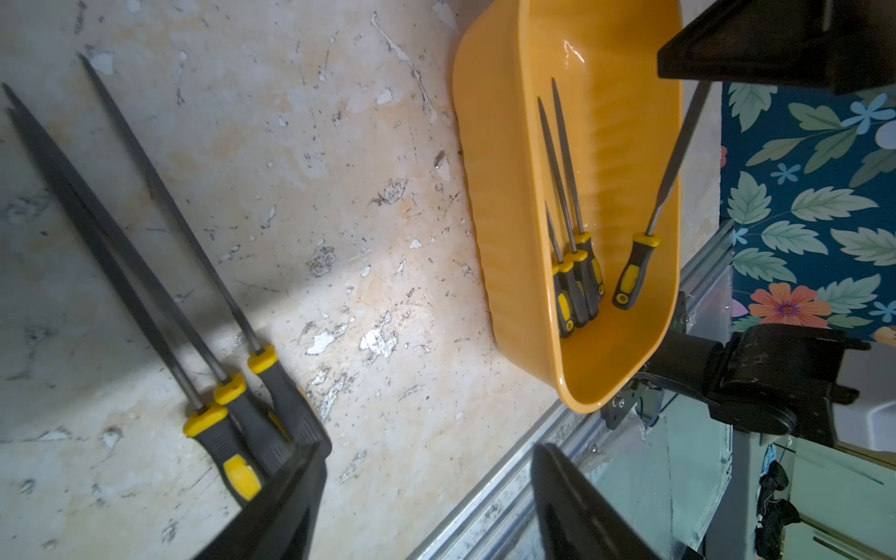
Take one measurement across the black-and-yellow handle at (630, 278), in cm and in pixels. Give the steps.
Actual size ≈ 5.8 cm
Edge pixels: (619, 308), (648, 236)
Apparent size = √((648 - 619)² + (308 - 236)²) = 78 px
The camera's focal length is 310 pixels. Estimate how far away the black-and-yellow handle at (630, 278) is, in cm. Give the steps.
Distance = focal length × actual size / apparent size = 310 × 5.8 / 78 = 23.1 cm
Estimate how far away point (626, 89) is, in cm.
23.8
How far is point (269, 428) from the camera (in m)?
0.144
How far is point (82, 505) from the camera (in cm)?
12.3
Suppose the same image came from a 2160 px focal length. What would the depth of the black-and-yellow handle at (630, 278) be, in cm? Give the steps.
Distance = focal length × actual size / apparent size = 2160 × 5.8 / 78 = 160.6 cm
